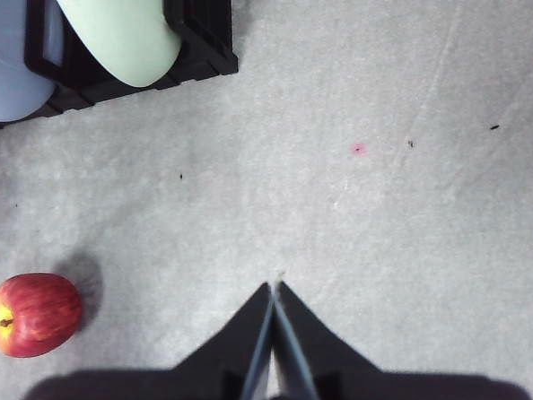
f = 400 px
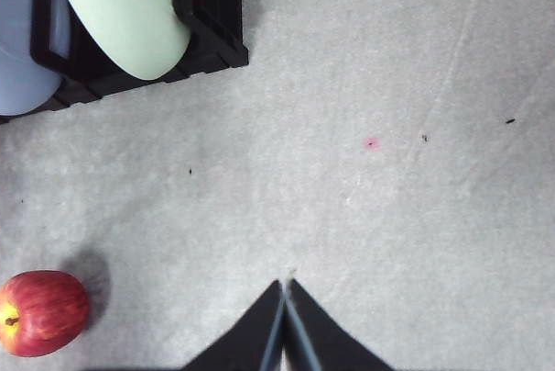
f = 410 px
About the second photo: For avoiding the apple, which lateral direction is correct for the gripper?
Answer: Right
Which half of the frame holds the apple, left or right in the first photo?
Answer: Left
